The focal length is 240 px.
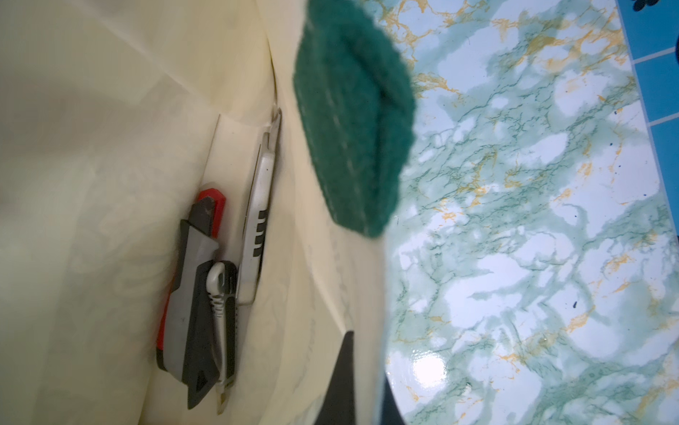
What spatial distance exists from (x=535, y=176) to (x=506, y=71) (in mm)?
105

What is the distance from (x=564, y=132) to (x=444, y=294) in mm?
201

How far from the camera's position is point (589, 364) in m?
0.23

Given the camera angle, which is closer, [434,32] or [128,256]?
[128,256]

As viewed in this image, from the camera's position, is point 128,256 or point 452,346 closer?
point 128,256

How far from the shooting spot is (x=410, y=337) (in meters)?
0.24

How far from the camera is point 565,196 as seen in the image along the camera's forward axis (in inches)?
9.34

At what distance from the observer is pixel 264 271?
0.22 metres

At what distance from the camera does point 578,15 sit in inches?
9.46

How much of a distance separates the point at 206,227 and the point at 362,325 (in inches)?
7.02

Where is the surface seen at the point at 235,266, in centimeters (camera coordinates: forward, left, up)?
(22.0, 9.1, -4.4)

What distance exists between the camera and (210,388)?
22.1 cm

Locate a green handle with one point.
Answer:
[350, 118]

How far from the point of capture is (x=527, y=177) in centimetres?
23.8

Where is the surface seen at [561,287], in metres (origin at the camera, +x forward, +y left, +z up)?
(0.236, -0.225, -0.071)

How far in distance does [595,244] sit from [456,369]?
0.610 ft

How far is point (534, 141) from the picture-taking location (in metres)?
0.24

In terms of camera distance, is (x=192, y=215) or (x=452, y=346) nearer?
(x=192, y=215)
